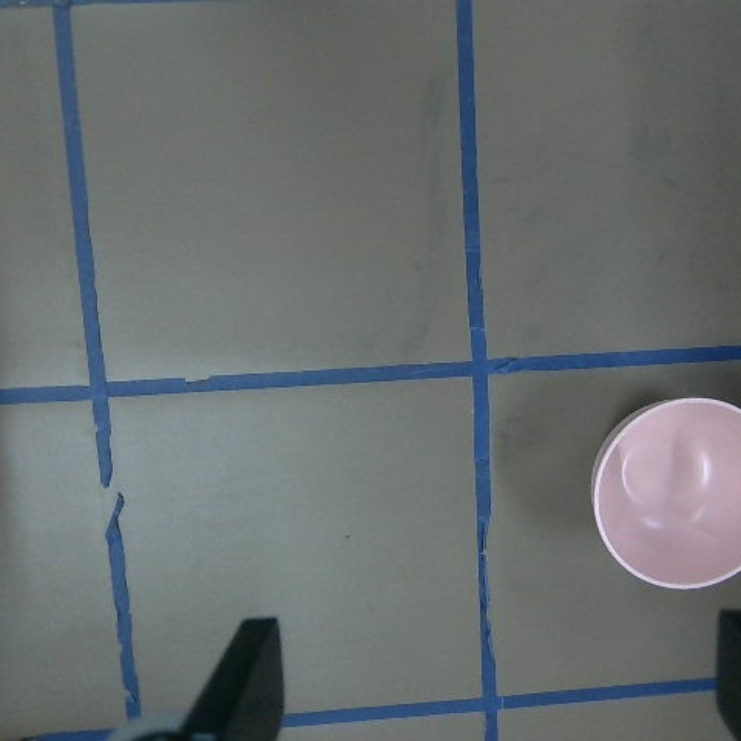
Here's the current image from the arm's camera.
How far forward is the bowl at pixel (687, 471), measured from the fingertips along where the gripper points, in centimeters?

31.8 cm forward.

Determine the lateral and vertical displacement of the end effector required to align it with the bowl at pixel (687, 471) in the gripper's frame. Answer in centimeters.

Go 15.0 cm to the right and 4.1 cm down.

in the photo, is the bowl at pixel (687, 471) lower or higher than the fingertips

The bowl at pixel (687, 471) is higher in the photo.

